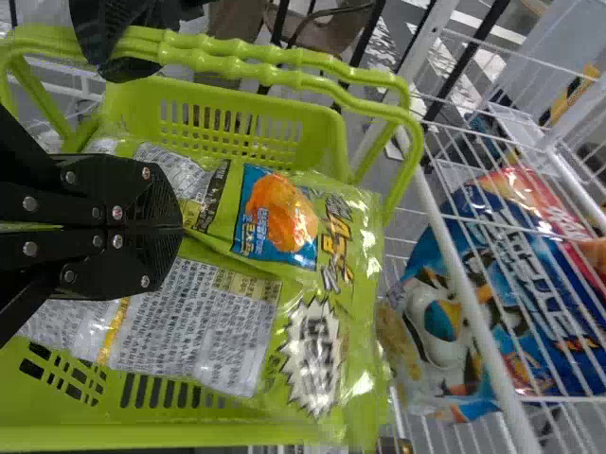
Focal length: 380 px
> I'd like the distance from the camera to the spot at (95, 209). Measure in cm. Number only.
12.4
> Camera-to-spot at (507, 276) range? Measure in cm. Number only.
41.4
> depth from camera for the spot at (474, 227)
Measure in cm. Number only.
46.6
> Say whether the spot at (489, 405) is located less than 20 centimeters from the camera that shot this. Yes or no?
No.
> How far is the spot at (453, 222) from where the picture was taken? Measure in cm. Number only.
48.6
